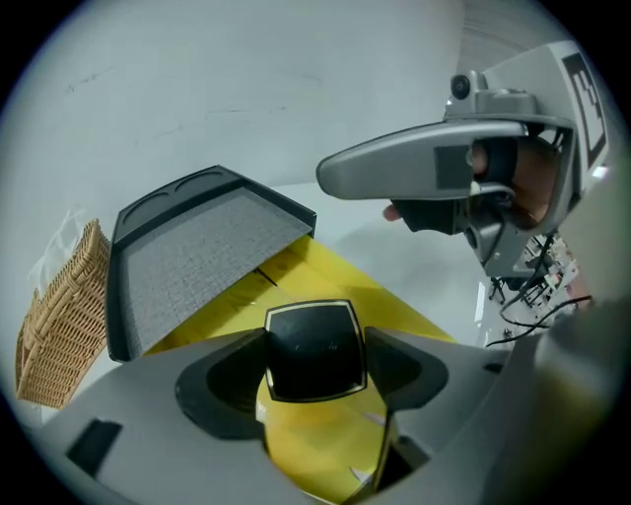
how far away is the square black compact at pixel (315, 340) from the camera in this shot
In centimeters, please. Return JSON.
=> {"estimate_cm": 9.8}
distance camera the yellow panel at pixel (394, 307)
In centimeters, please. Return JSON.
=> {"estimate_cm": 13.7}
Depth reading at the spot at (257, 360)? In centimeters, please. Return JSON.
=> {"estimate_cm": 8.7}
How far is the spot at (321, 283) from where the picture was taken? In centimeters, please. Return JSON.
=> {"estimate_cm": 18.1}
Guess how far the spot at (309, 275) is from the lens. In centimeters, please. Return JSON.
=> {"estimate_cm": 18.6}
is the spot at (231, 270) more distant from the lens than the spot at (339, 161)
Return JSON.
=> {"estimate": true}
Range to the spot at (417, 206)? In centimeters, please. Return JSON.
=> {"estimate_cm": 9.9}
